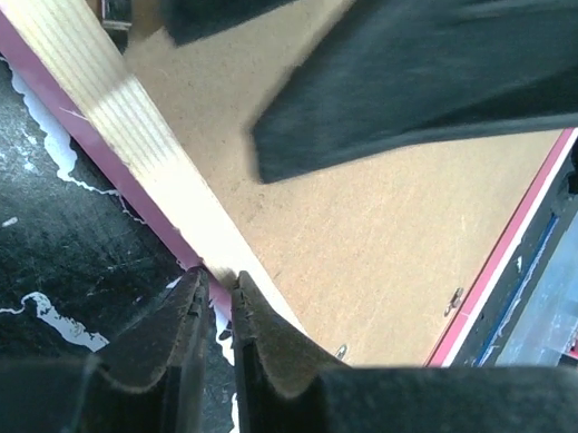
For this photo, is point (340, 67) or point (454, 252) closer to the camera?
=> Point (340, 67)
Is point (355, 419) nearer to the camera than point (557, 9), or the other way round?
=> Point (355, 419)
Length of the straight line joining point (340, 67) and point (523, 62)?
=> Approximately 3.7 centimeters
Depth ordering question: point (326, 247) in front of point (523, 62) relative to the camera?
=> Nope
